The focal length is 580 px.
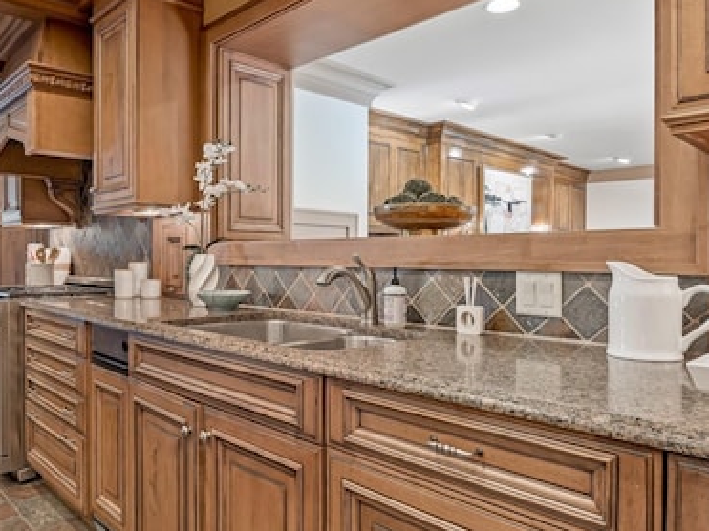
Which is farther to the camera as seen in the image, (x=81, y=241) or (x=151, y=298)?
(x=81, y=241)

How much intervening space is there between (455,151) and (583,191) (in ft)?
3.23

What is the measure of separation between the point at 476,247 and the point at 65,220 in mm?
3118

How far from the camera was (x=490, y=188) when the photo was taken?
15.0ft

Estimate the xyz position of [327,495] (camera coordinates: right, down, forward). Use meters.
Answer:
(-0.06, 0.50, 1.26)

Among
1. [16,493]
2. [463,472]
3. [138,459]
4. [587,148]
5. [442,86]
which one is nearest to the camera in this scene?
[463,472]

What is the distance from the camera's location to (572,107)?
14.6 ft

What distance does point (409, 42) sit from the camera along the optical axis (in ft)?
10.9

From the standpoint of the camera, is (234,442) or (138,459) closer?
(234,442)

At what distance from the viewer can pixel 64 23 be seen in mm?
3005

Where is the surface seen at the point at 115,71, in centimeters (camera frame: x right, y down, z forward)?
(-119, -97, 274)

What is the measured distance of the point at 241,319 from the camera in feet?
7.19

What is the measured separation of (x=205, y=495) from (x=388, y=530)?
2.14 ft

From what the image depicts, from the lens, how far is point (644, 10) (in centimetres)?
306

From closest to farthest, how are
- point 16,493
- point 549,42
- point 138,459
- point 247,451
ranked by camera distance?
point 247,451, point 138,459, point 16,493, point 549,42

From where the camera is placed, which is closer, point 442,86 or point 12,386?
point 12,386

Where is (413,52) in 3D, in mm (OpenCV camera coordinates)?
(322, -1234, 3441)

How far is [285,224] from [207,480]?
170 centimetres

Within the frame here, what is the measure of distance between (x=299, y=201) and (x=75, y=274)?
174 centimetres

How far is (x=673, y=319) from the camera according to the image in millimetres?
1339

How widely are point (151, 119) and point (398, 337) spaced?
5.47 ft

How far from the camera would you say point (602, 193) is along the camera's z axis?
326 cm

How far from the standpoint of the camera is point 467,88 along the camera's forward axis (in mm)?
4065
